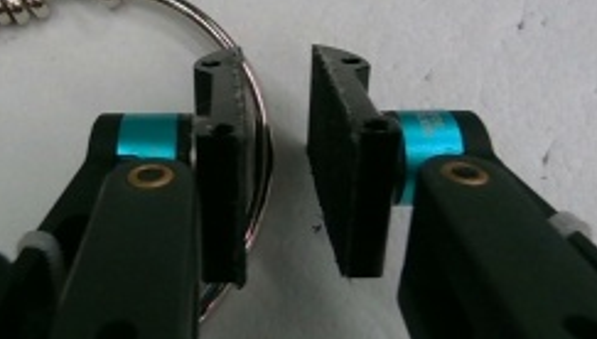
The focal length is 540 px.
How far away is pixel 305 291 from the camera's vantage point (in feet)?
0.33

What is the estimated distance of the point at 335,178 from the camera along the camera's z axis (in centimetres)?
8.5

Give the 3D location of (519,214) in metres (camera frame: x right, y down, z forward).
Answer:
(0.026, 0.005, 0.067)

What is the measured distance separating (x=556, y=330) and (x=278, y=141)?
0.222ft

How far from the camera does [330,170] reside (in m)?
0.09

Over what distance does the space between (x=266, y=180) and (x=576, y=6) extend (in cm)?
8.7

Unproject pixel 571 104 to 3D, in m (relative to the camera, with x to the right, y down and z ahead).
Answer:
(0.058, -0.014, 0.122)

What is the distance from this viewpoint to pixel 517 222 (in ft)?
0.21

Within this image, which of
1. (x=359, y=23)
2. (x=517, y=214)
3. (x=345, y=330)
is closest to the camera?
(x=517, y=214)

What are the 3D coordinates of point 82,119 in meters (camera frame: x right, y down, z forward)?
(-0.046, -0.011, 0.108)

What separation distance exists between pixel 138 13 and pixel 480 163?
0.270ft

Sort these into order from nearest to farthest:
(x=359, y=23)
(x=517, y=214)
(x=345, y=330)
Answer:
1. (x=517, y=214)
2. (x=345, y=330)
3. (x=359, y=23)

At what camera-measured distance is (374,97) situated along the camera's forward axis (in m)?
0.12

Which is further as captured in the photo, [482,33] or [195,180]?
[482,33]

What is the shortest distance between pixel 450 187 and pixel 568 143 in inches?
2.42

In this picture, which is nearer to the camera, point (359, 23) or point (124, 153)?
point (124, 153)

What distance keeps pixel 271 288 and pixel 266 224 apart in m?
0.01

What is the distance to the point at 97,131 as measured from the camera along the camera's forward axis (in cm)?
8.2

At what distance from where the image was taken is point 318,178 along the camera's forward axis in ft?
0.33

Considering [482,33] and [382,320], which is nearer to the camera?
[382,320]

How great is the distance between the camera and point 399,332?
0.10 m

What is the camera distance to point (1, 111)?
0.11 meters
